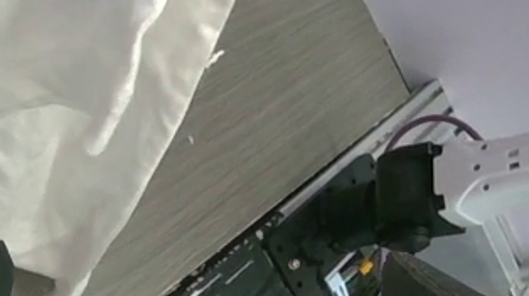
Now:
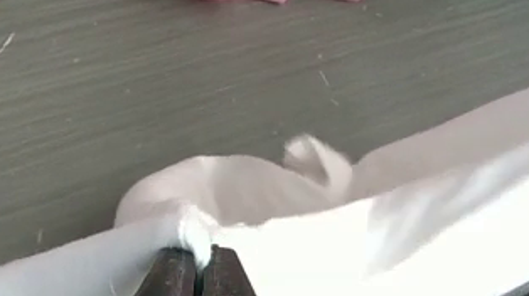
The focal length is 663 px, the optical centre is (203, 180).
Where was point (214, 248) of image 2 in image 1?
moved
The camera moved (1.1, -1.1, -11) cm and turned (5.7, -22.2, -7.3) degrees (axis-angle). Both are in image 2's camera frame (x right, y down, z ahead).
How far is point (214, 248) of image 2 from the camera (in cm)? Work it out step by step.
In image 1: it moved, so can't triangulate
Estimated depth ~ 13.9 cm
